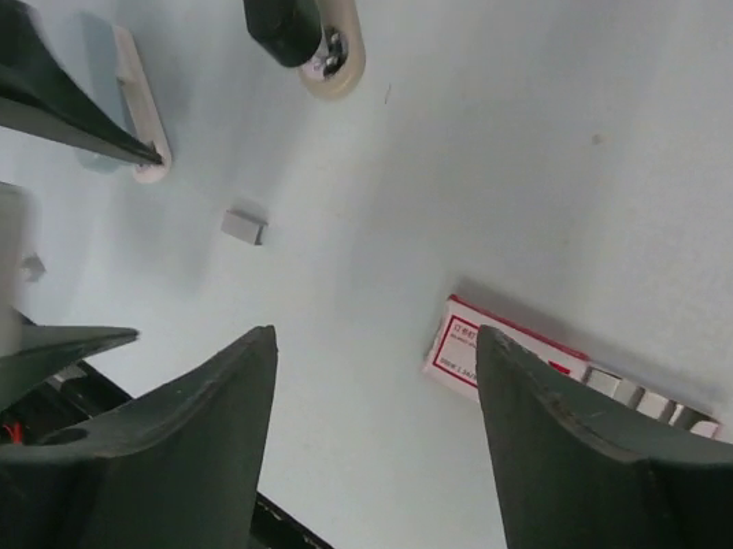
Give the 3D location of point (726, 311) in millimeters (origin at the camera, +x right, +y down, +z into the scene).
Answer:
(142, 15, 206)

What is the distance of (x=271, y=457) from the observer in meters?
0.308

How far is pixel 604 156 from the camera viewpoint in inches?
8.93

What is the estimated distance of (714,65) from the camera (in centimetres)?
20.8

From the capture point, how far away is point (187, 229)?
0.335 metres

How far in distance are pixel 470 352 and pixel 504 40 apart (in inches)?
5.71

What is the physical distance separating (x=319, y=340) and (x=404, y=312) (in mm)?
53

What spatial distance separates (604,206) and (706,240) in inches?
1.61

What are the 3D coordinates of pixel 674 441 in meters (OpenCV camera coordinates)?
(0.041, 0.022, 0.069)

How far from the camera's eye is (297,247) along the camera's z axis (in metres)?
0.298

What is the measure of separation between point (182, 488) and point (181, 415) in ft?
0.036

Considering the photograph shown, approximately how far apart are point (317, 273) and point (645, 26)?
0.191 metres

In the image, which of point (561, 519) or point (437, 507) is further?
point (437, 507)

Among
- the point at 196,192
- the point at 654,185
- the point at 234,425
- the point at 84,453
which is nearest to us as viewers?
the point at 84,453

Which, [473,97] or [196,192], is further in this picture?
[196,192]

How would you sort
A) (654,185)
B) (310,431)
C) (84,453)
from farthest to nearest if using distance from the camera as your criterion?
1. (310,431)
2. (654,185)
3. (84,453)

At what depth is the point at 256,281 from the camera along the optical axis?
31.1 cm

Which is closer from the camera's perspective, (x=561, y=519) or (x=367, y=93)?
(x=561, y=519)

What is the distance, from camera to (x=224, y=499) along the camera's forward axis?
0.099 m

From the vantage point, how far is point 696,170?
0.211m

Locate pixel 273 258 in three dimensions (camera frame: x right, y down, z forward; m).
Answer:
(-0.053, -0.009, 0.305)

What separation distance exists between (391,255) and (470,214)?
45 millimetres

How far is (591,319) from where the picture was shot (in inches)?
9.02
